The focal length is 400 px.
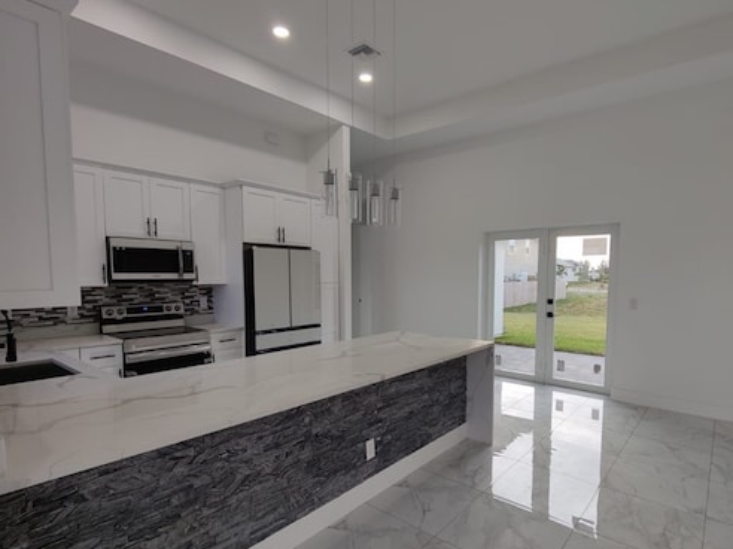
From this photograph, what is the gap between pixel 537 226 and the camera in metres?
4.70

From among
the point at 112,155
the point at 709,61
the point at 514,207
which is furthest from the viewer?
the point at 514,207

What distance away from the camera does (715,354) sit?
352 cm

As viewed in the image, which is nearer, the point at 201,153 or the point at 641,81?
the point at 641,81

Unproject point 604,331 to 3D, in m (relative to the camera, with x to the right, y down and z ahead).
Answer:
(2.71, 0.65, 4.29)

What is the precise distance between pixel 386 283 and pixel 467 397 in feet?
10.6

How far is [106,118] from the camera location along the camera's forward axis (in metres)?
3.92

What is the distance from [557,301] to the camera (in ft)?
15.3

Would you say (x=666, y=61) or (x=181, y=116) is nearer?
(x=666, y=61)

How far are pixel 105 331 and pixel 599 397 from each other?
5.07m

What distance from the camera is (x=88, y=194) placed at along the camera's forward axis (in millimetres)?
3569

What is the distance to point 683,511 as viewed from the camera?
2.15 m

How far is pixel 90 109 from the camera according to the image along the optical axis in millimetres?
3817

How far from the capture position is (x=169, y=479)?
1554 millimetres

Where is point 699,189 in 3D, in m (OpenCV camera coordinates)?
(3.20, -0.81, 3.62)

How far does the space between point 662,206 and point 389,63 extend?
3055 mm

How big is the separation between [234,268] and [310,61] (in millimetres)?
2174

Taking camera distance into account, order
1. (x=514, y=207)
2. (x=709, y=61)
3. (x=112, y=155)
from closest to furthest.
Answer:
(x=709, y=61), (x=112, y=155), (x=514, y=207)

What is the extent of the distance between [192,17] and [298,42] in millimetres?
833

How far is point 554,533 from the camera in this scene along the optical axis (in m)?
2.01

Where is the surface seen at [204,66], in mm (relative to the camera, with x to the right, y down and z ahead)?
(-1380, -1798, 3733)

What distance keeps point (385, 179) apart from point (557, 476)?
4794 millimetres

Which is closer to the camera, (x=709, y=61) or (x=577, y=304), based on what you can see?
(x=709, y=61)
